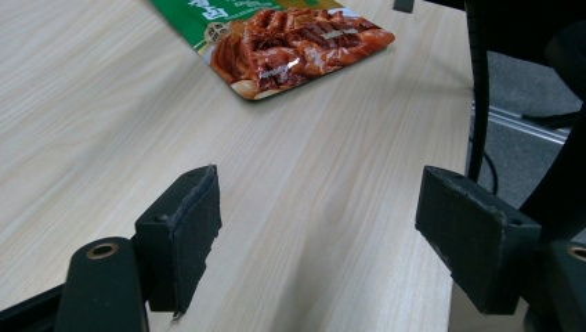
Relative to the camera, is the red-green food packet located at (289,42) nearer than point (202,219)? (yes/no)
If it isn't there, say 'N/A'.
Answer:
No.
